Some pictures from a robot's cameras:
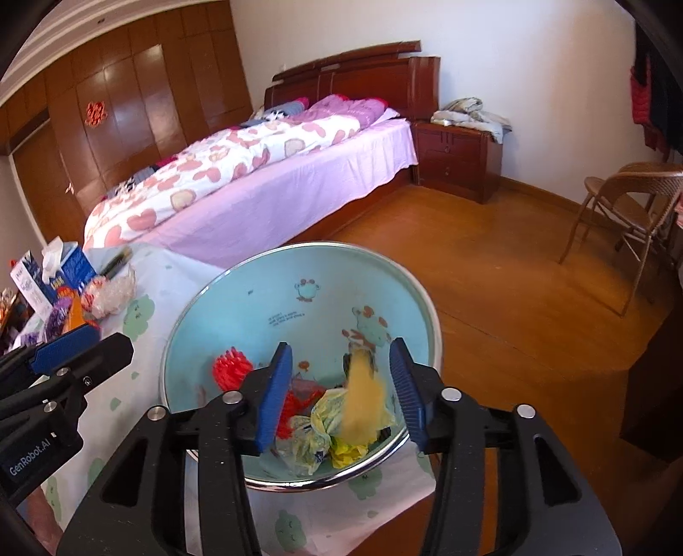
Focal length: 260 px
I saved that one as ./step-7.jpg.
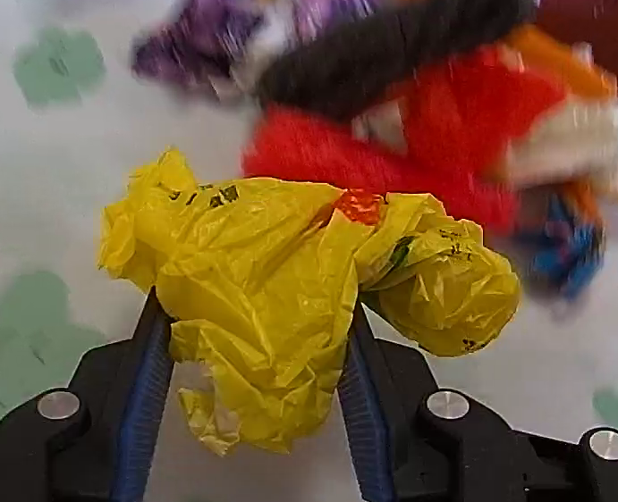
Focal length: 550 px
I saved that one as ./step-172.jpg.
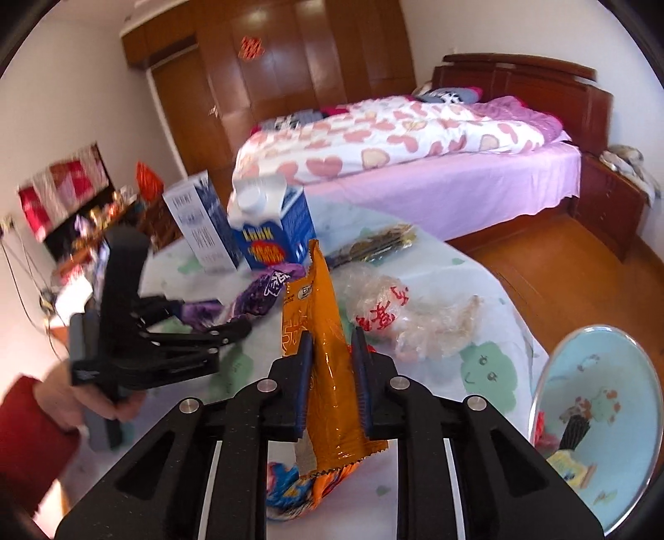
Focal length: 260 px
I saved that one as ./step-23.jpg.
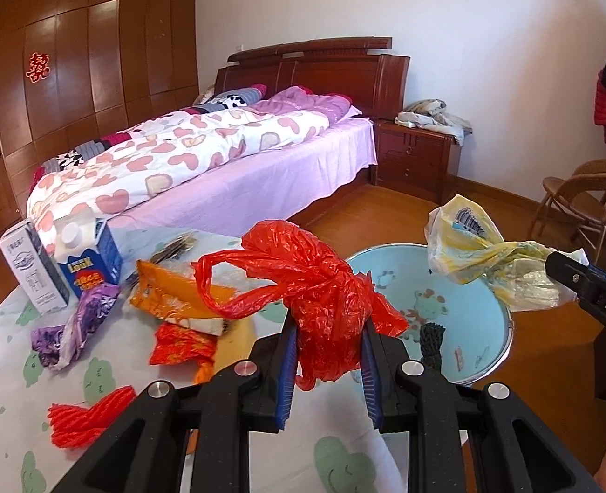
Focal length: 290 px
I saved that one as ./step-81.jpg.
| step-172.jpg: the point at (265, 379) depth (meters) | 0.098 |
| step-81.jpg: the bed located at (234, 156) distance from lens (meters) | 1.154 |
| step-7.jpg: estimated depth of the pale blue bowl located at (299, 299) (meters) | 0.301 |
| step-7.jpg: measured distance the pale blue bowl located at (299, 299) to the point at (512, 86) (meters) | 1.877 |
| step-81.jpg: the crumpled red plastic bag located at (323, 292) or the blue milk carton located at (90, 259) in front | crumpled red plastic bag |
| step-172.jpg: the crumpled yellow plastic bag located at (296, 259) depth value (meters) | 0.110 |
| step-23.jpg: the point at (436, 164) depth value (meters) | 0.838 |
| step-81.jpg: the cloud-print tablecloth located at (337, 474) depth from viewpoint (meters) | 0.146 |
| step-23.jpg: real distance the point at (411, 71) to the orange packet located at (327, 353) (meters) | 3.931 |
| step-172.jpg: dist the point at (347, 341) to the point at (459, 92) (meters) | 0.125 |
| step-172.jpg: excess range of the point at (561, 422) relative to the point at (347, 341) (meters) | 0.076 |
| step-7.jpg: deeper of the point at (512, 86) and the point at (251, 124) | point at (251, 124) |
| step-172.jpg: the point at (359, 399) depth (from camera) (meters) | 0.092 |
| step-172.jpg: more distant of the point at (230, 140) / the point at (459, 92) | point at (230, 140) |
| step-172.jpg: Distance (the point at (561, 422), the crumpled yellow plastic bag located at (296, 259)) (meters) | 0.133 |
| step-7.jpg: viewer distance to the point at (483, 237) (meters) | 1.185 |
